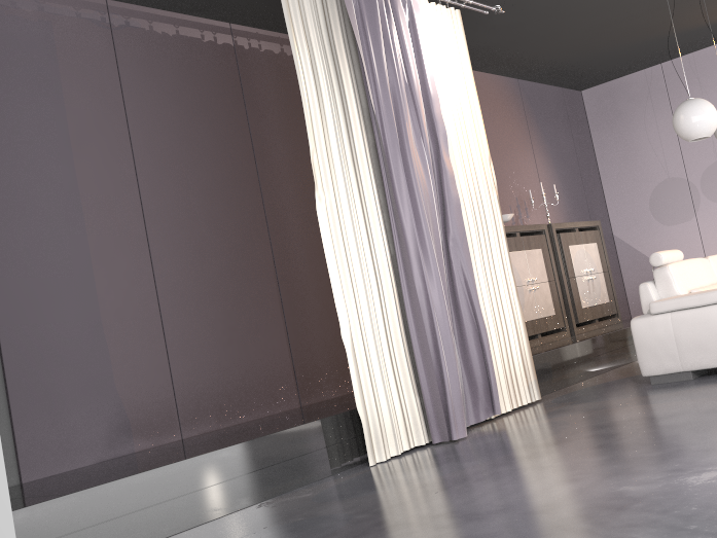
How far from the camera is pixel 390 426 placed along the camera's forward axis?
198 inches

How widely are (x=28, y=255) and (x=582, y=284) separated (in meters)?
5.46

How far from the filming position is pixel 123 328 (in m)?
5.27

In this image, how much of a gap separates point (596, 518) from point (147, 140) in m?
3.83

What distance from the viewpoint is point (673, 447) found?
3635mm

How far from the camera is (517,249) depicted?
793 centimetres

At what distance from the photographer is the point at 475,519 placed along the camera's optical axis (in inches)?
122

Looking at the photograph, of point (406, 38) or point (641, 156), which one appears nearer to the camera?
point (406, 38)

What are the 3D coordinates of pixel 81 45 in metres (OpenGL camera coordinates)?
(-1.62, 1.31, -5.42)

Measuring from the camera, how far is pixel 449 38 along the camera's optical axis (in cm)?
631

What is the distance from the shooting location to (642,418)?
459 cm

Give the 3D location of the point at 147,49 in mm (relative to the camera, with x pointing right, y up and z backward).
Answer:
(-1325, 1381, -5781)

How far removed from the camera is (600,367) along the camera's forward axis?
738 cm

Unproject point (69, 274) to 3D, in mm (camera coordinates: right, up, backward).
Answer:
(-1572, -26, -5071)

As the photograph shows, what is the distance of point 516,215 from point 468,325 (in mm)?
3490

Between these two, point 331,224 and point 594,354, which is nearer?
point 331,224

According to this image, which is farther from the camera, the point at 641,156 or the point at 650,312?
the point at 641,156

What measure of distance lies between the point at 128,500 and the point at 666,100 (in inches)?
313

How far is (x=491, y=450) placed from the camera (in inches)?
180

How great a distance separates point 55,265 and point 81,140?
770 mm

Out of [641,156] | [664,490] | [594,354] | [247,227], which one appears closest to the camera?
[664,490]

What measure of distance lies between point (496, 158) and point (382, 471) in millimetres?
4804

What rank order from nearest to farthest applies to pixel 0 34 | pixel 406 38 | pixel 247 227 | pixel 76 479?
1. pixel 76 479
2. pixel 0 34
3. pixel 406 38
4. pixel 247 227
